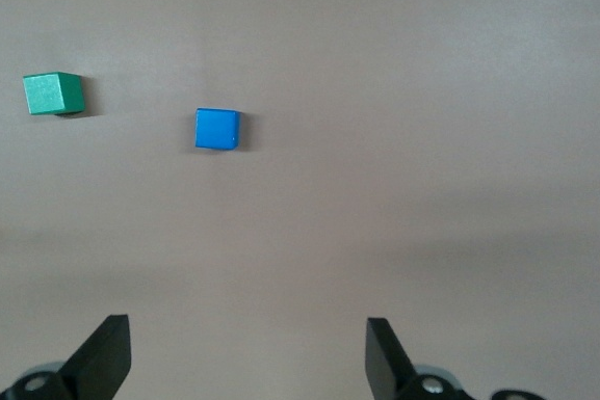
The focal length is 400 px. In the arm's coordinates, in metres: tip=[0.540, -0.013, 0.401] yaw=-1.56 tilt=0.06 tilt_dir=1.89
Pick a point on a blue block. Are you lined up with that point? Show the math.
Blue block: pixel (217, 125)
Where the gripper would land: (286, 185)
Offset right in the image ≈ -0.082 m
Offset up in the image ≈ 0.084 m
Image right, in the arm's axes = (cos(yaw), sin(yaw)) = (cos(-1.56), sin(-1.56)) = (0.011, -1.000)
Image up, in the arm's axes = (-sin(yaw), cos(yaw)) = (1.000, 0.011)
Move = offset right × image right + offset up × image up = -0.082 × (0.011, -1.000) + 0.084 × (1.000, 0.011) = (0.083, 0.083) m
Goal = tip + move = (0.540, -0.013) + (0.083, 0.083) = (0.623, 0.070) m
Length of the move = √(0.083² + 0.083²) = 0.117 m
Lined up (within 0.02 m)? 0.117 ≥ 0.02, so no
